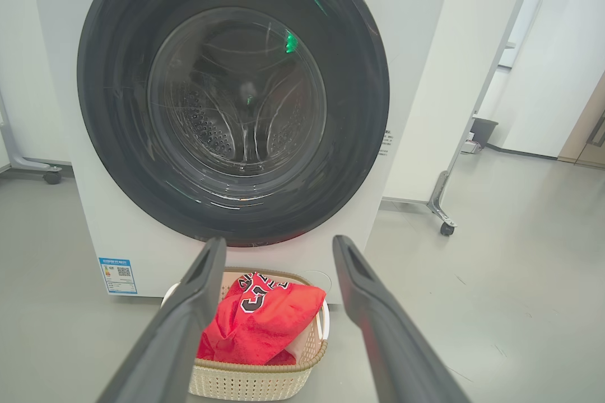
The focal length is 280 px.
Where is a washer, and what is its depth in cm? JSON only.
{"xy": [235, 99], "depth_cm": 49.7}
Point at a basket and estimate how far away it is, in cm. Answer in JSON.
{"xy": [225, 381], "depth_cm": 44.7}
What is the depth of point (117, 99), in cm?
42.5
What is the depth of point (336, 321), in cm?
66.5
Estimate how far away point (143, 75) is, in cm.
42.8
